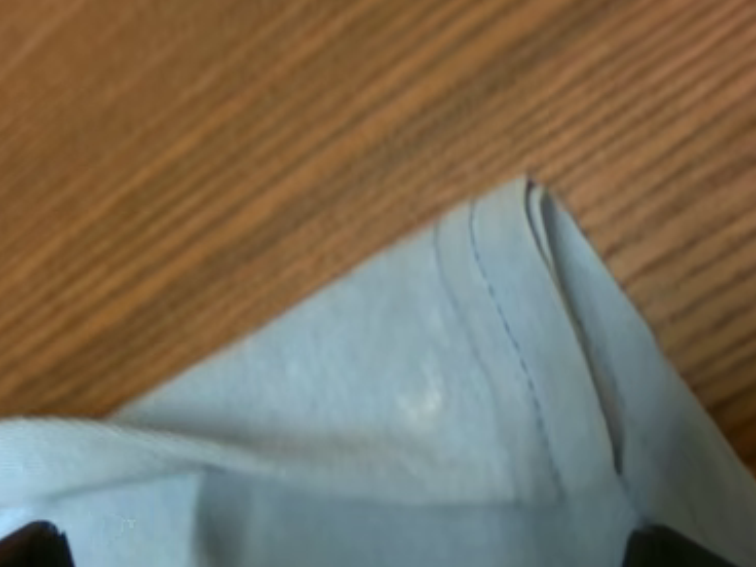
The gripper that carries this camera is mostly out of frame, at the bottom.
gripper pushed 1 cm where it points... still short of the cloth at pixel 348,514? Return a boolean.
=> true
